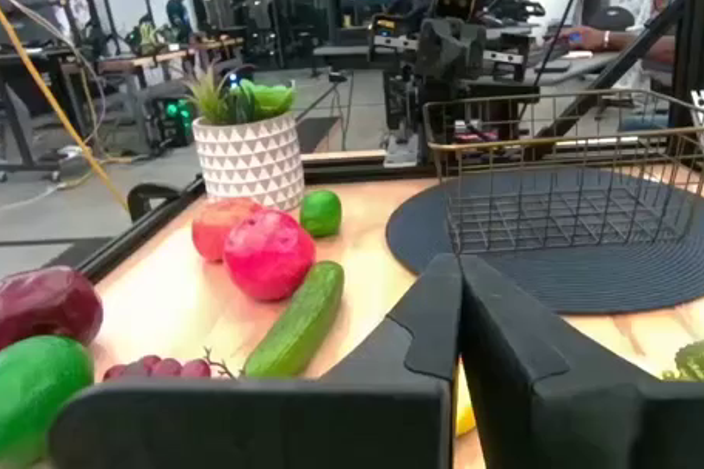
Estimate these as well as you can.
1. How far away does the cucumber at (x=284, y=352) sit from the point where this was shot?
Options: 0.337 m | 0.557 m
0.337 m
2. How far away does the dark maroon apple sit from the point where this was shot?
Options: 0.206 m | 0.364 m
0.364 m
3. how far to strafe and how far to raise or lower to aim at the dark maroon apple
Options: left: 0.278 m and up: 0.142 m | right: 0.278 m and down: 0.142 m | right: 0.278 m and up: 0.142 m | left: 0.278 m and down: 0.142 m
left: 0.278 m and down: 0.142 m
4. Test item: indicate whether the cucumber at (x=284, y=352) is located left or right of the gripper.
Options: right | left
left
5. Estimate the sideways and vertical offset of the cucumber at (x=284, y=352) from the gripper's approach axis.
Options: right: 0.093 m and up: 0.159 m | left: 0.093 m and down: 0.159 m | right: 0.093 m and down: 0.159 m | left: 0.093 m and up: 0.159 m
left: 0.093 m and down: 0.159 m
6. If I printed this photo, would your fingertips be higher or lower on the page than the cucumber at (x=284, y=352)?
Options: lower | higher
higher
